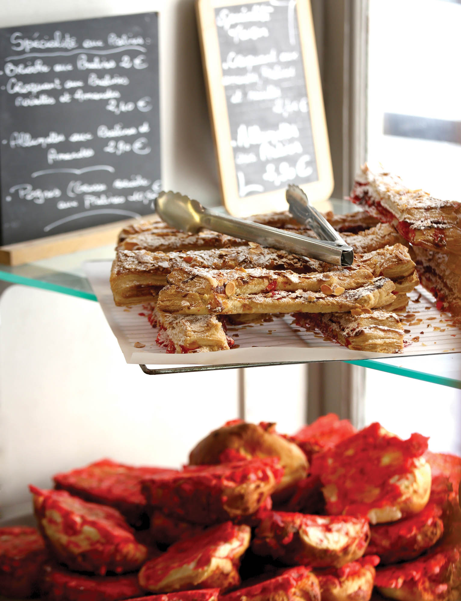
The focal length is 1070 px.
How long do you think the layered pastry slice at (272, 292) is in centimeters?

20.9

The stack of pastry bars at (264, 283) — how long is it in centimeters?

27.4

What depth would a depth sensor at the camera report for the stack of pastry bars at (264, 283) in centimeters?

97.1

